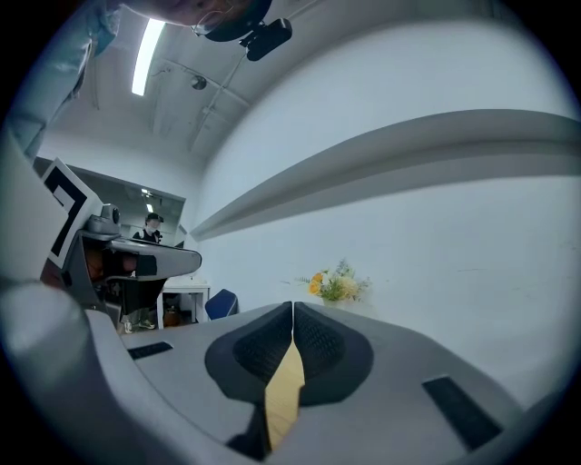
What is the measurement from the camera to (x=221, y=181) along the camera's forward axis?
1.279m

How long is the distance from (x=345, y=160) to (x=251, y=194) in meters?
0.595

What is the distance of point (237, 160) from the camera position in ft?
3.609

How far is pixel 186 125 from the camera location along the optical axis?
6.521 feet

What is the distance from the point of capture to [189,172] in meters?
2.434

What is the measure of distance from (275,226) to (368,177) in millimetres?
581

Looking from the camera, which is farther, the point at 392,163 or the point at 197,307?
the point at 197,307

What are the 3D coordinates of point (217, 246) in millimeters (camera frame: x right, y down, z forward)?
(-883, 155, 1467)

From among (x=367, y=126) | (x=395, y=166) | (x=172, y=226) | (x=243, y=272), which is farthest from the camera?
(x=172, y=226)

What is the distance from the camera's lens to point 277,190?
0.791 meters

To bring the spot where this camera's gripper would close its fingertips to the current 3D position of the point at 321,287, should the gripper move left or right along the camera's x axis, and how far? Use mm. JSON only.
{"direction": "right", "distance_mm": 96}

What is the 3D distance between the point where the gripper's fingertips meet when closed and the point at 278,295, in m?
0.690

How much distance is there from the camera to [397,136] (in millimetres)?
355

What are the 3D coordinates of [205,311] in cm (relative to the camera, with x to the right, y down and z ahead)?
(-105.2, 94.4, 134.2)

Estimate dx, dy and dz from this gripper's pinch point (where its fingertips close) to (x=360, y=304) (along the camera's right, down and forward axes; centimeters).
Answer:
(26.2, 21.8, 34.8)

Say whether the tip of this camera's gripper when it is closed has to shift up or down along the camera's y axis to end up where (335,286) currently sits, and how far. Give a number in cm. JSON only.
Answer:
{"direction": "down", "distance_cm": 11.4}

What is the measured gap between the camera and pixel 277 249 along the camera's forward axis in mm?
803

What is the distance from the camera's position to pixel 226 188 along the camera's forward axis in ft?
3.615

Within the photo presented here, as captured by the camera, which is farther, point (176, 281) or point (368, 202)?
point (176, 281)

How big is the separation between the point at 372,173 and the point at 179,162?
3528 mm

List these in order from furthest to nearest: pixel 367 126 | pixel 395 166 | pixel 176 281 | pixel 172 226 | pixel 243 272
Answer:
pixel 172 226
pixel 176 281
pixel 243 272
pixel 395 166
pixel 367 126

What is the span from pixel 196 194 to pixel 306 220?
9.635 feet

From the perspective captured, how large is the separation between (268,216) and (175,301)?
278.2 centimetres

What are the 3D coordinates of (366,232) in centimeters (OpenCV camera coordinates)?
(28.7, -0.5, 50.3)

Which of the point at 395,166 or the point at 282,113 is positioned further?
the point at 282,113

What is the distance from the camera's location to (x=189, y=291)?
1336 mm

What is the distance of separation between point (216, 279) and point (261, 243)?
2.823 ft
